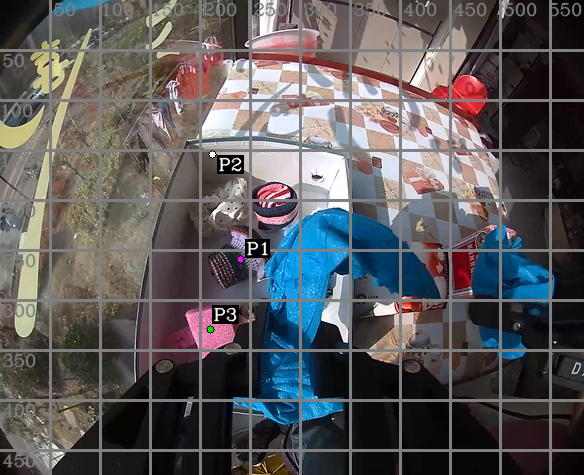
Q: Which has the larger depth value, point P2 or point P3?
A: Point P2
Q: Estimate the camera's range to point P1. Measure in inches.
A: 9.9 inches
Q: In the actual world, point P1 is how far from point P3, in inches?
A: 3.4 inches
